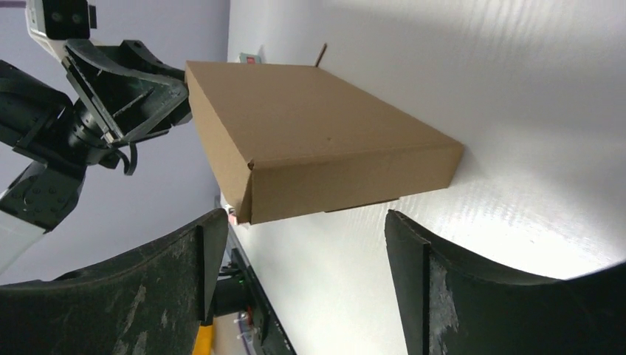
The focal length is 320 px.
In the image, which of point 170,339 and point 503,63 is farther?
point 503,63

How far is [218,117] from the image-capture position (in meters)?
0.175

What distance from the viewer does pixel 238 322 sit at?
0.600 metres

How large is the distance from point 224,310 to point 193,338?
48.3 centimetres

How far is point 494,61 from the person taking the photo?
17.5 cm

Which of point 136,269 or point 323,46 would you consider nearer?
point 136,269

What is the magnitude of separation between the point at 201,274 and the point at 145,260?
0.106ft

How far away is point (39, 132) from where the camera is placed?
0.329m

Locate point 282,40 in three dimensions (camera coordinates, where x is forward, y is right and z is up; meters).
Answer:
(0.420, -0.048, 0.178)

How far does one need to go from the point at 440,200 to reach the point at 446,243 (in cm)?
12.1

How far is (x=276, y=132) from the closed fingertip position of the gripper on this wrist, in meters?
0.050

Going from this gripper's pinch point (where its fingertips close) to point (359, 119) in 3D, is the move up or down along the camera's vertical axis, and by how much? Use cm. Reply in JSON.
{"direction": "up", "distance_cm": 5.5}

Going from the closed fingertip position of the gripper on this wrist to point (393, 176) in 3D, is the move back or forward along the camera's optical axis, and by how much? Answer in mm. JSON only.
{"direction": "forward", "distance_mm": 31}

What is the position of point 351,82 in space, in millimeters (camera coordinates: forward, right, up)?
(290, 30, 85)

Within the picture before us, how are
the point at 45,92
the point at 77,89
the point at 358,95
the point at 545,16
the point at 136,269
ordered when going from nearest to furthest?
the point at 136,269 < the point at 545,16 < the point at 358,95 < the point at 77,89 < the point at 45,92

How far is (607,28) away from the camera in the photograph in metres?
0.133

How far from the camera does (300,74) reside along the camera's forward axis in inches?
11.45

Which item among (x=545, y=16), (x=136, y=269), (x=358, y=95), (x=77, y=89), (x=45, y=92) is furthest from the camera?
(x=45, y=92)

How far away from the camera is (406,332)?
115mm

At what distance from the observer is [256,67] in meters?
0.284

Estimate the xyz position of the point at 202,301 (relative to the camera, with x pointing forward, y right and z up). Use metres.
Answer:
(0.118, -0.043, -0.046)

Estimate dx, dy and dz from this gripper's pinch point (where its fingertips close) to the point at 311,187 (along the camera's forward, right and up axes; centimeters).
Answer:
(0.8, 0.2, 1.3)

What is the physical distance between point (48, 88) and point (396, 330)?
0.410 m

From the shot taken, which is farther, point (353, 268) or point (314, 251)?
point (314, 251)

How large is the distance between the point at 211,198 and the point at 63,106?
49.7cm

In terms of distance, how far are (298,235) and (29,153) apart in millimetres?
303

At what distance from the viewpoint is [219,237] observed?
140mm
